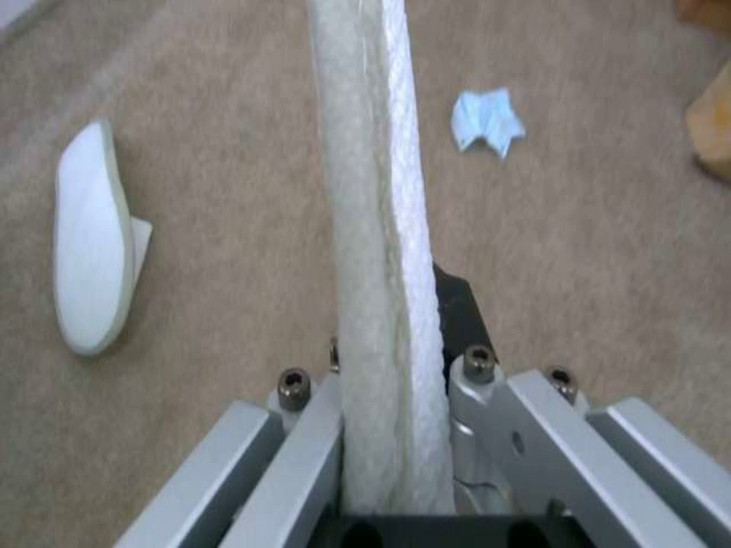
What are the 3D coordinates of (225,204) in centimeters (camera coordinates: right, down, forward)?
(-18.8, -6.9, 49.2)

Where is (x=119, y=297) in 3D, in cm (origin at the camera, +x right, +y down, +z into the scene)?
(-25.2, 1.8, 37.5)

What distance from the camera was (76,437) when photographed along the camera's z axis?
366mm

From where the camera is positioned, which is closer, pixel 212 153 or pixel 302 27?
pixel 212 153

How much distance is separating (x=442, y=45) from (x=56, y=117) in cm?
62.0

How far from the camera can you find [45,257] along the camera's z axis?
43.9 centimetres

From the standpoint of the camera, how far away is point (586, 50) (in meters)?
0.704

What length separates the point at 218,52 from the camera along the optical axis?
0.613 meters

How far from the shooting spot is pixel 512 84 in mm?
645

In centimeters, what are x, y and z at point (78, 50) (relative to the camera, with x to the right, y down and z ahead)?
(-46.0, -26.7, 58.6)

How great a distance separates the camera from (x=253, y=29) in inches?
25.45

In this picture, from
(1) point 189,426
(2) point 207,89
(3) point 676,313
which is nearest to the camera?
(1) point 189,426

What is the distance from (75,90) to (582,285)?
0.759 meters

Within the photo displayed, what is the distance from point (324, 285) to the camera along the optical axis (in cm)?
45.4

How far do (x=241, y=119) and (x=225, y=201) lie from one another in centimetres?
12.1

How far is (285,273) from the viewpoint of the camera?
0.457 meters

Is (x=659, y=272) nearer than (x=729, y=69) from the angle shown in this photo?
Yes

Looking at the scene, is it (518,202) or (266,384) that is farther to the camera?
(518,202)

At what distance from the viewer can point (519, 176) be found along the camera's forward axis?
0.556 metres

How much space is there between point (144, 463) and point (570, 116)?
710 mm

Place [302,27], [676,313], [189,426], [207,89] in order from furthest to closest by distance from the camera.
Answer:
[302,27], [207,89], [676,313], [189,426]

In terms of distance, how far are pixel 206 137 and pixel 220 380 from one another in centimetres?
28.3

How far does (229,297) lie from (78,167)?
0.744 feet
